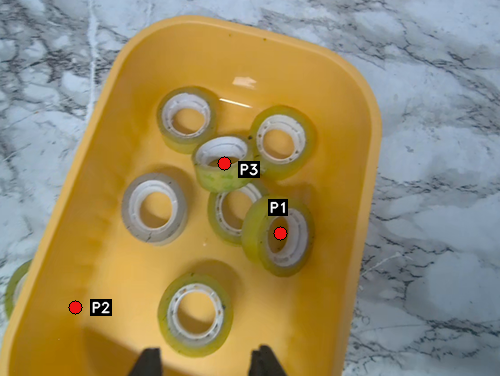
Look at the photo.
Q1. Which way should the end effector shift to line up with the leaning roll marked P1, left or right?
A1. right

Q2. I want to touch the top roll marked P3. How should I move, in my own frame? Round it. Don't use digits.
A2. one centimetre to the right, one centimetre up and fifteen centimetres forward

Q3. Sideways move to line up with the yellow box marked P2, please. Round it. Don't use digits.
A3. nine centimetres to the left

